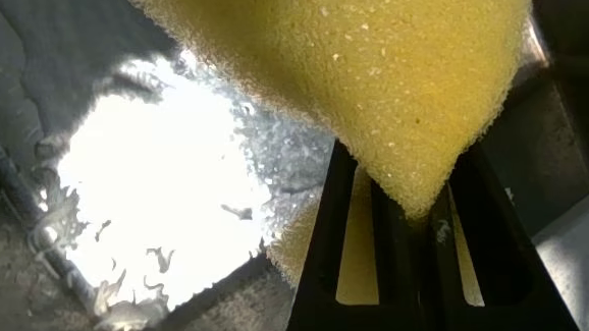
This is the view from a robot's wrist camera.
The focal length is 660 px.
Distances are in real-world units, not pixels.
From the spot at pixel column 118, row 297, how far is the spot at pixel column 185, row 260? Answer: The direct distance between the spot at pixel column 118, row 297 and the spot at pixel column 185, row 260 works out to 5.9 cm.
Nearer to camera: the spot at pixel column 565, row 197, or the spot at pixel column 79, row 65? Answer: In the depth comparison of the spot at pixel column 565, row 197 and the spot at pixel column 79, row 65, the closer one is the spot at pixel column 565, row 197.
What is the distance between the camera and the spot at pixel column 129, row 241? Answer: The z-distance from the camera to the spot at pixel column 129, row 241 is 55.0 cm.
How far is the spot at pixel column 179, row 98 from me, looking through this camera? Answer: The camera's distance to the spot at pixel column 179, row 98 comes out to 56.4 cm.
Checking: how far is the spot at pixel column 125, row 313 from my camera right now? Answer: From where the picture was taken, the spot at pixel column 125, row 313 is about 54.9 cm away.
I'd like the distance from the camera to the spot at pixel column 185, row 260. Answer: The photo places the spot at pixel column 185, row 260 at a depth of 56.0 cm.
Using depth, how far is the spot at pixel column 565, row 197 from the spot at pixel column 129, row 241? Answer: A straight line from the spot at pixel column 565, row 197 to the spot at pixel column 129, row 241 would be 33.7 cm long.
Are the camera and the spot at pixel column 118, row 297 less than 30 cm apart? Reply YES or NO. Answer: NO
